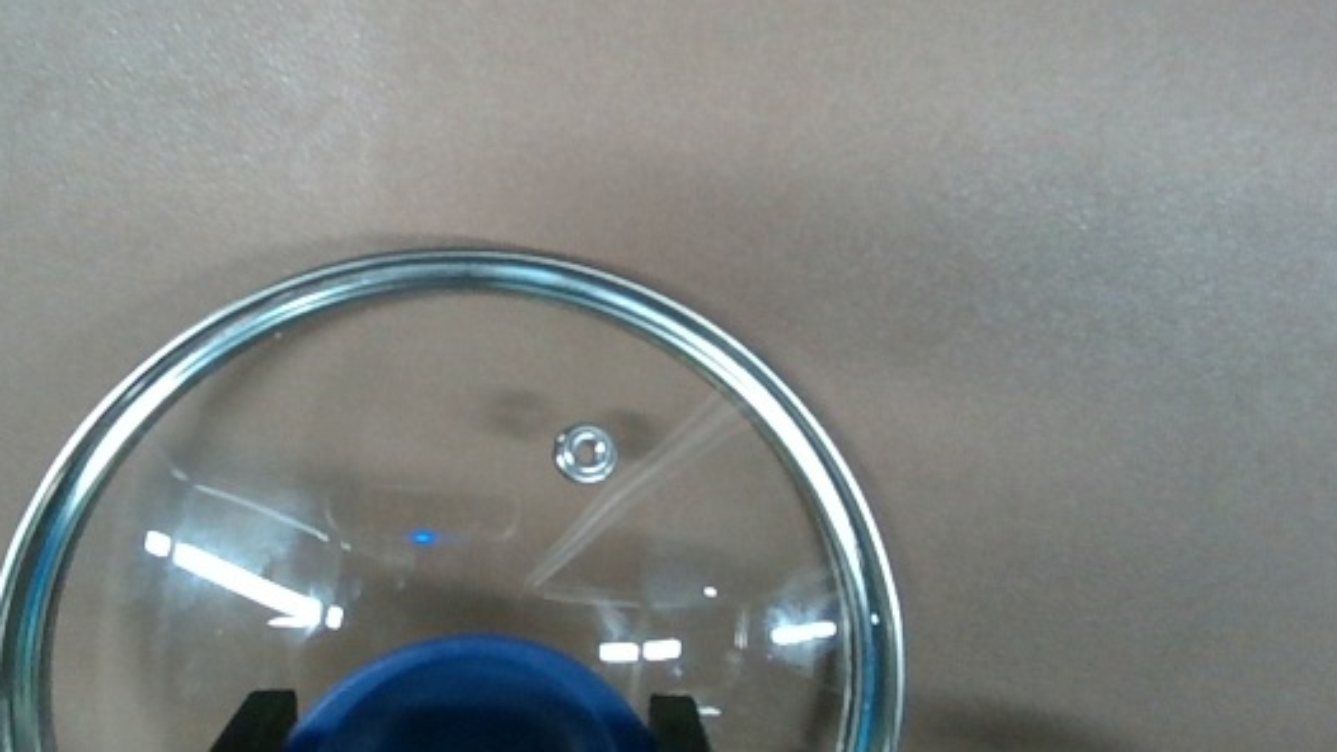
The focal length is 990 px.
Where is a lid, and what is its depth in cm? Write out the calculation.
Location: (402, 448)
Edge pixels: (11, 553), (883, 555)
Apparent span = √((883 − 11)² + (555 − 553)²) = 872 px
Physical span ≈ 17.5 cm
Depth = focal length × physical span / apparent span = 990 × 17.5 / 872 = 19.9 cm
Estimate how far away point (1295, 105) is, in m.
0.175
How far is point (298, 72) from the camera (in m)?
0.182
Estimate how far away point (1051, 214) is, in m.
0.182
